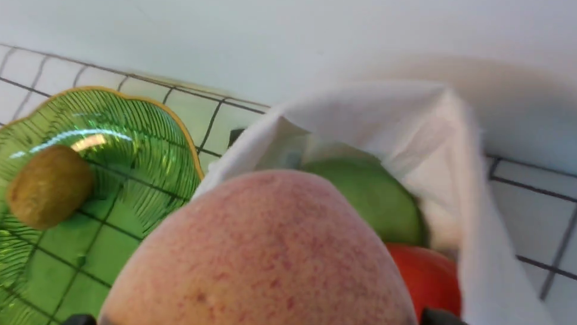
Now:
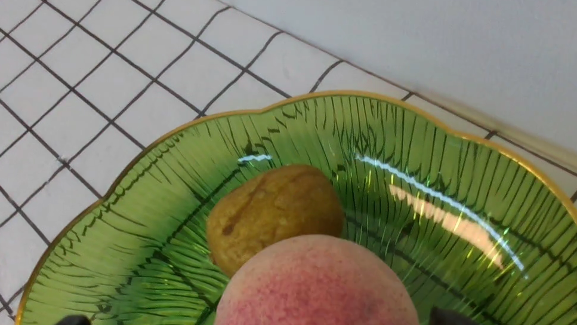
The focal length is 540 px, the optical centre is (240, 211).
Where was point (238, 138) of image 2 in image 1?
[31, 136]
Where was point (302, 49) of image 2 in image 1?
[69, 65]
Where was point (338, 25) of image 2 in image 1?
[73, 46]
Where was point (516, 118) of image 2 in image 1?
[176, 76]
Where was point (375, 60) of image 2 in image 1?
[104, 61]
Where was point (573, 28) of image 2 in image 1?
[142, 26]
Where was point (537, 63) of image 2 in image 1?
[152, 46]
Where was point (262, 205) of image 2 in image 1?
[31, 174]
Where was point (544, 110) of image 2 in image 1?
[179, 69]
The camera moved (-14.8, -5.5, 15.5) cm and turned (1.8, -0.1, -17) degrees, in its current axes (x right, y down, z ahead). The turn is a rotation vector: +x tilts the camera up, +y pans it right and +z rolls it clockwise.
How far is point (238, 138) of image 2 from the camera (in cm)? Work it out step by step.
In image 1: (31, 136)
Lens distortion: small
Corrected for the turn = (31, 136) rotated by (-1.8, 0.1, 17) degrees = (62, 96)
Shift in x = 62 - 238 = -176 px
Pixels from centre = 62 - 240 = -178 px
Depth = (focal length * move right - pixels from centre * move ahead) / shift = (540 * (-14.8) - (-178) * 15.5) / (-176) = (-7992 - (-2759)) / (-176) = -5233 / (-176) = 29.7 cm
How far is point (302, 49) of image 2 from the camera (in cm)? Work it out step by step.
In image 1: (69, 65)
Lens distortion: small
Corrected for the turn = (69, 65) rotated by (-1.8, 0.1, 17) degrees = (119, 40)
Shift in x = 119 - 302 = -183 px
Pixels from centre = 119 - 240 = -121 px
Depth = (focal length * move right - pixels from centre * move ahead) / shift = (540 * (-14.8) - (-121) * 15.5) / (-183) = (-7992 - (-1875.5)) / (-183) = -6116.5 / (-183) = 33.4 cm
